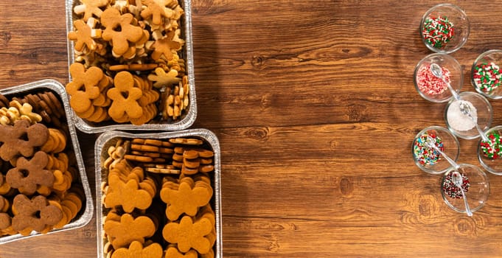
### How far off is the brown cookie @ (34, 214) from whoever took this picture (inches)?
It's about 31.0 inches away.

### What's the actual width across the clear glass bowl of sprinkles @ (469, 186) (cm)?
Somewhere near 10.0 centimeters.

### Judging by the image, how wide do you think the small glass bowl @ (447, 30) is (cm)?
Somewhere near 10.3 centimeters.

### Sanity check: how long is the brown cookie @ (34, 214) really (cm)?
Maybe 8.0 centimeters.

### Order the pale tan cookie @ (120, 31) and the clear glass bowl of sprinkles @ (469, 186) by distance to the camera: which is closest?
The pale tan cookie is closest.

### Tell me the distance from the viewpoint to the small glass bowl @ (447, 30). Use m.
About 0.931 meters.

